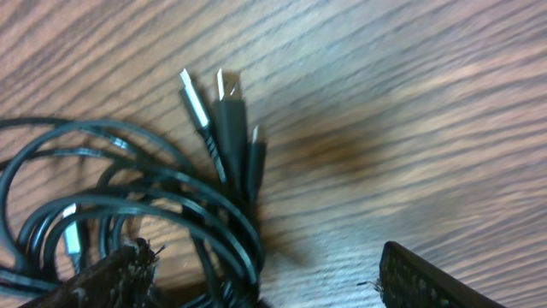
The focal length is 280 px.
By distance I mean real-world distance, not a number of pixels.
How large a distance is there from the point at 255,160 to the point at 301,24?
0.067 m

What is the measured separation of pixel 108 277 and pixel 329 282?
11.2cm

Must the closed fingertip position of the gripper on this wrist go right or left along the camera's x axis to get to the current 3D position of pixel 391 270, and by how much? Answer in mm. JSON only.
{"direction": "right", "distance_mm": 37}

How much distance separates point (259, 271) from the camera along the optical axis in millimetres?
127

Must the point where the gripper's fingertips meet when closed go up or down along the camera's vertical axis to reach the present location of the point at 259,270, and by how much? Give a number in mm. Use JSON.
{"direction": "down", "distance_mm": 19}

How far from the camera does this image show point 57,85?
15.0cm

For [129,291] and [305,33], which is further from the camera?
[305,33]

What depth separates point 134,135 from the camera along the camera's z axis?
148mm

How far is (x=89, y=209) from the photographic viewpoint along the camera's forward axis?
127 millimetres

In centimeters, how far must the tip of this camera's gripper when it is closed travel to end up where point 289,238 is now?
5.1

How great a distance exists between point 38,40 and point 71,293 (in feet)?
0.497

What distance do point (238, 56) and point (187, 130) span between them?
0.045 metres

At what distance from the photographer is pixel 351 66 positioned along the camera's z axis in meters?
0.128

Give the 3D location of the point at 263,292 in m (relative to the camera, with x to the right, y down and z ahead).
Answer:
(-0.004, 0.076, 0.151)

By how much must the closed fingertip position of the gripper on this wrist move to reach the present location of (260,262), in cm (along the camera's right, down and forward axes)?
(-0.5, 1.6, 3.4)

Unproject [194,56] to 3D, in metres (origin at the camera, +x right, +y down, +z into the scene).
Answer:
(-0.038, -0.048, 0.137)

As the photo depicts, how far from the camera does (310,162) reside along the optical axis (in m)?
0.137

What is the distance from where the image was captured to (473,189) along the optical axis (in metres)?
0.128

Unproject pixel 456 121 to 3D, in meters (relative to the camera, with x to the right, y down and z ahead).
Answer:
(0.084, -0.014, 0.125)

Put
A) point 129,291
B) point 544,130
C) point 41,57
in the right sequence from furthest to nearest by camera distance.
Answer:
point 41,57 → point 544,130 → point 129,291

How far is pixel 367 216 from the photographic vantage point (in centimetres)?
13.7

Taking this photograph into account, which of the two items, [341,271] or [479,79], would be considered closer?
[479,79]

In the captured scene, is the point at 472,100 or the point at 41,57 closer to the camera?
the point at 472,100

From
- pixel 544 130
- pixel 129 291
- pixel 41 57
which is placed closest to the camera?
pixel 129 291

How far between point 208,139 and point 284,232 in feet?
0.201

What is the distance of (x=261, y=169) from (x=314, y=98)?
0.043 metres

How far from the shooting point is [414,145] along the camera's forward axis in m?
0.129
